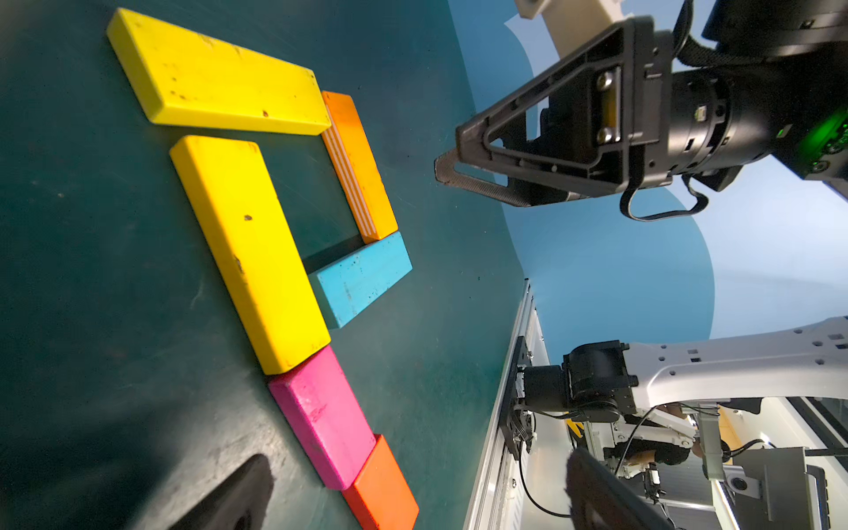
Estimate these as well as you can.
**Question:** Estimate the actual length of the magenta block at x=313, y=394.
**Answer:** 60 millimeters

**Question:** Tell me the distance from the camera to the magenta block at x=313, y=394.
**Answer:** 132 millimeters

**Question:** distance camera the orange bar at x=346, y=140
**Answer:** 177 millimeters

